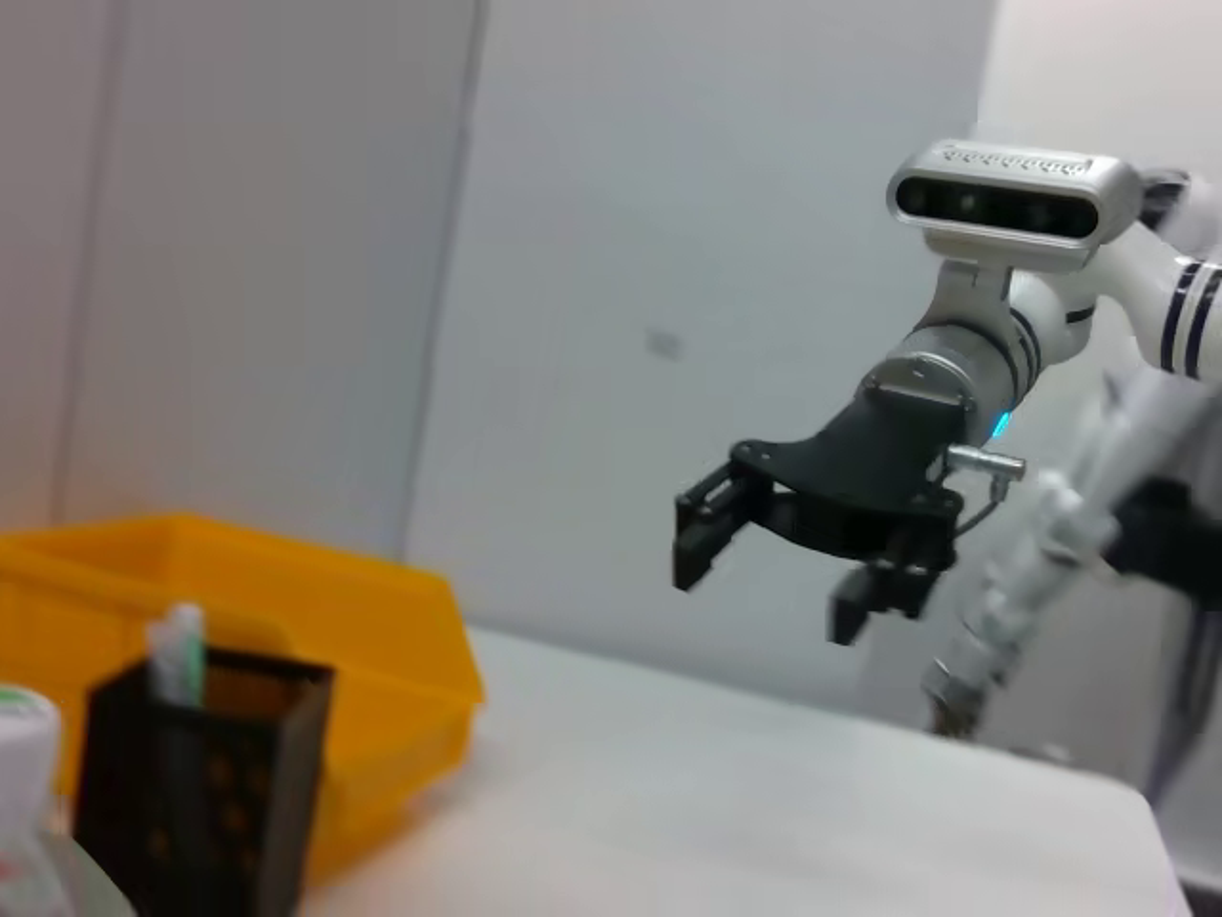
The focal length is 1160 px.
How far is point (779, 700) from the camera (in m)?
0.95
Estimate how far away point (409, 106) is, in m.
0.88
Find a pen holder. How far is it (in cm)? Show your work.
Pixel: (197, 793)
Opposite edges: (82, 769), (313, 799)
Apparent size = √((313 - 82)² + (799 - 769)²) = 233 px
Physical size ≈ 8.6 cm
Distance = focal length · physical size / apparent size = 1160 · 8.6 / 233 = 42.8 cm
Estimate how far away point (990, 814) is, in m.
0.73
